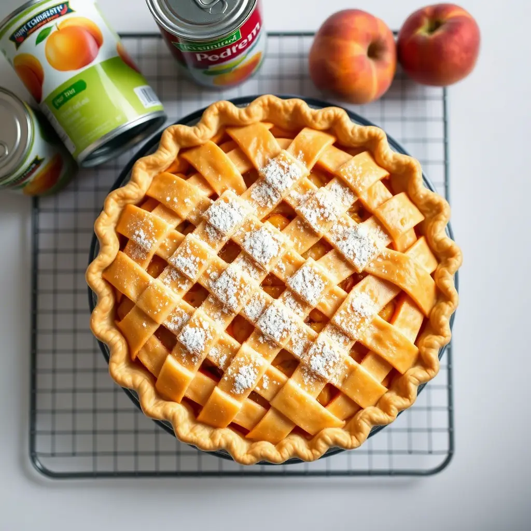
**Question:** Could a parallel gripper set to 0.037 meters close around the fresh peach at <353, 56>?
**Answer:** No

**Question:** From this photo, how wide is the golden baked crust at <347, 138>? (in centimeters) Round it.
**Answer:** 25 centimeters

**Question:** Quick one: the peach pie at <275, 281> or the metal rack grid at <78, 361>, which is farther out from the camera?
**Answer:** The metal rack grid

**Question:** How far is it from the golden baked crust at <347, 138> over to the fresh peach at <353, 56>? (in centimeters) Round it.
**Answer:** 7 centimeters

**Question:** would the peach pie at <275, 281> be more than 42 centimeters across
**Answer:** No

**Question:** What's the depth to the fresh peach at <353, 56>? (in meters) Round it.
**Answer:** 0.59 meters

